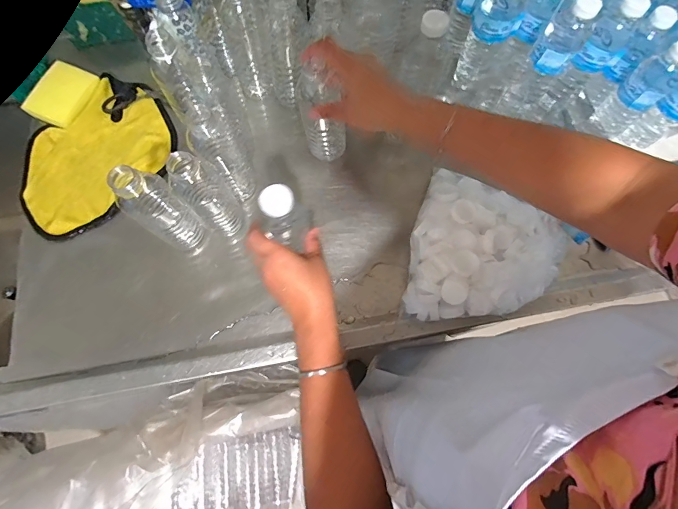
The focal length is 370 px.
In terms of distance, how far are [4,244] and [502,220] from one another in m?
1.137

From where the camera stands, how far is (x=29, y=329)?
0.464 metres

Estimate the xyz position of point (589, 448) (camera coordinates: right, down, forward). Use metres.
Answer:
(0.133, 0.103, 0.195)

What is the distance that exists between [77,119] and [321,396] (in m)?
0.567

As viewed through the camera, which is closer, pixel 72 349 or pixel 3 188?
pixel 72 349

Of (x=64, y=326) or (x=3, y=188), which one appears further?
(x=3, y=188)

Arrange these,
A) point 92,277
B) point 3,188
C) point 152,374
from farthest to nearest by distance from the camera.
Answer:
1. point 3,188
2. point 92,277
3. point 152,374

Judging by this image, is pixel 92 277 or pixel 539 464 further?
pixel 92 277

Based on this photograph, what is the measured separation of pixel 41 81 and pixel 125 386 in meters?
0.481

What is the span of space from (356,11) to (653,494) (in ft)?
1.760

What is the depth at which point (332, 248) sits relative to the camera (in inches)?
20.91

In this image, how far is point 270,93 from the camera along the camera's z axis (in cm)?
58.1

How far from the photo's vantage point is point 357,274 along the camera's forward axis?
0.518m

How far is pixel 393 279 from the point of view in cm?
51.3

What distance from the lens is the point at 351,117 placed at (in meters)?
0.413

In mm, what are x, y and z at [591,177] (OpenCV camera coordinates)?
(222, -68, 323)

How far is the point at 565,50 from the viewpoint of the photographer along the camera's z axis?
1.601ft

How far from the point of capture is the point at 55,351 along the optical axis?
462 millimetres

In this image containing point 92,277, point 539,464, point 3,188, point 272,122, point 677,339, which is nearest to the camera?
point 539,464

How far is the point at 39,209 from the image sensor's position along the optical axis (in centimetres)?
53.2

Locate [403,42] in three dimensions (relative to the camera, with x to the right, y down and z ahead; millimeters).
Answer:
(110, -364, 629)

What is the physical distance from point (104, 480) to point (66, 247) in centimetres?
37.5

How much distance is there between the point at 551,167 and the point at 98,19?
71.0 cm
